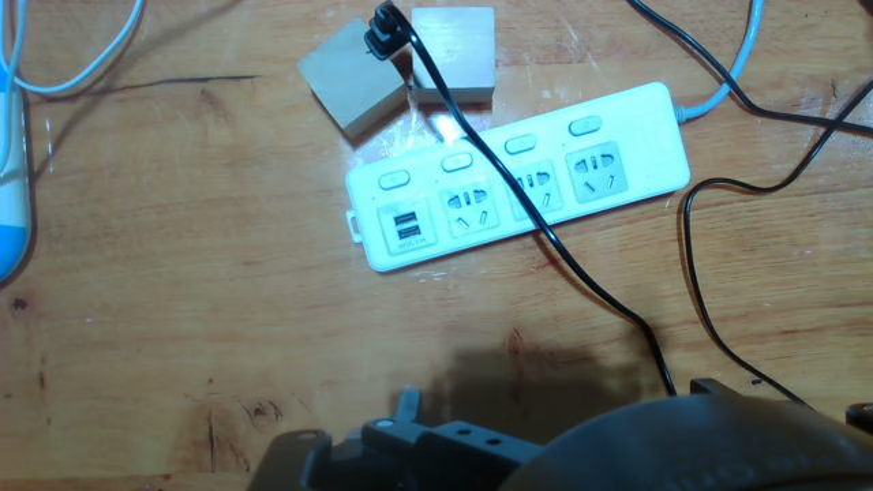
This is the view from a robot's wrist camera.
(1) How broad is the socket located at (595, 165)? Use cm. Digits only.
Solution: 3.4
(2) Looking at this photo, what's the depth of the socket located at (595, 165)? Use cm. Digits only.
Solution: 39.3
